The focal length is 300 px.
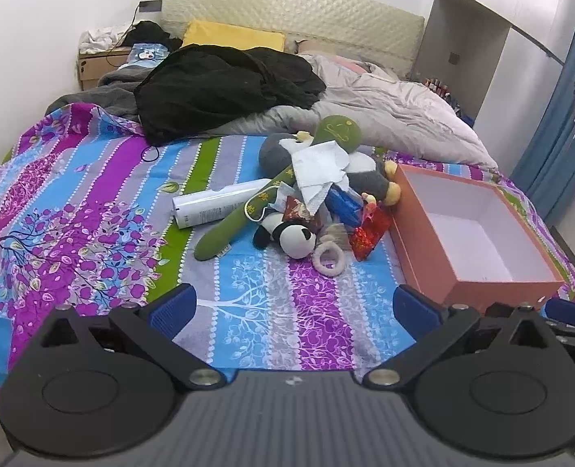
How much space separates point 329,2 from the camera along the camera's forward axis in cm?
157.2

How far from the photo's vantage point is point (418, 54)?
182.8 centimetres

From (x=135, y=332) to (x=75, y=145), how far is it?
846 millimetres

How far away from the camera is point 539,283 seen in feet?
1.303

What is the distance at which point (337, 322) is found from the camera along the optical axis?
1.401ft

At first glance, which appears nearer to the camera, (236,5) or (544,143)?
(236,5)

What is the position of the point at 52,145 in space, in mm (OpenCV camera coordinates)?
(-667, -236, 643)

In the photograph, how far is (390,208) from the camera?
2.110ft

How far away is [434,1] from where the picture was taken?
1.523 meters

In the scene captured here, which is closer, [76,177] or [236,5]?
[76,177]

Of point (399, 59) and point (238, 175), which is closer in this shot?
point (238, 175)

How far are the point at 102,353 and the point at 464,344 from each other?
0.102m

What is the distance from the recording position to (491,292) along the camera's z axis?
40.0cm

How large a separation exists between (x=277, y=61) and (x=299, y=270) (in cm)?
88.6

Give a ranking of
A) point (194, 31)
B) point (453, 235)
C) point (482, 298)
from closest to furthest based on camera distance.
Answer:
point (482, 298) → point (453, 235) → point (194, 31)

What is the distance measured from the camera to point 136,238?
0.489 metres

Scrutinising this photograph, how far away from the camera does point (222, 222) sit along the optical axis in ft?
1.703

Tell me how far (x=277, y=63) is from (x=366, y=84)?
1.426 ft

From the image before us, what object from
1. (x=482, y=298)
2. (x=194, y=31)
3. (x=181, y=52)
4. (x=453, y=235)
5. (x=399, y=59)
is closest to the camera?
(x=482, y=298)

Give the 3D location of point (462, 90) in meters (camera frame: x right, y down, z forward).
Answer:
(1.344, -1.085, 1.869)

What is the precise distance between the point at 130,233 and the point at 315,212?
1.102 ft

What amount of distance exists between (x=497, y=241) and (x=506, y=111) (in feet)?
5.925

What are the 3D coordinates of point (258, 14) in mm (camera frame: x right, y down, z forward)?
(-199, -1424, 1605)
